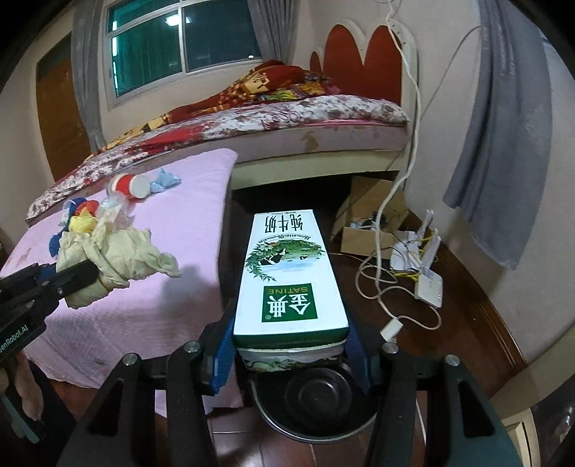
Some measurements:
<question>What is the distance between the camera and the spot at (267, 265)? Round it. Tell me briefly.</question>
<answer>About 13 cm from the camera.</answer>
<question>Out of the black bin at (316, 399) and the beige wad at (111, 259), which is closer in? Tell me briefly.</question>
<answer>The beige wad, it seems.</answer>
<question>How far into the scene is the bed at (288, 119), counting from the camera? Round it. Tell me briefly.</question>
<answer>65 cm from the camera.</answer>
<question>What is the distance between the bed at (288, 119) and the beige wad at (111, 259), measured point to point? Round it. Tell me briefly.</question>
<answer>70 cm or so.</answer>
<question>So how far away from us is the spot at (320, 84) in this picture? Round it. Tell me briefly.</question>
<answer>118 cm from the camera.</answer>
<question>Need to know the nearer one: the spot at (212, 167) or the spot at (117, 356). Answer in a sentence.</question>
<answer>The closer one is the spot at (117, 356).</answer>
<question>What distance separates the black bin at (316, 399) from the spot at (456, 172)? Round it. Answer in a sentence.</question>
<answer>It's about 70 cm.</answer>
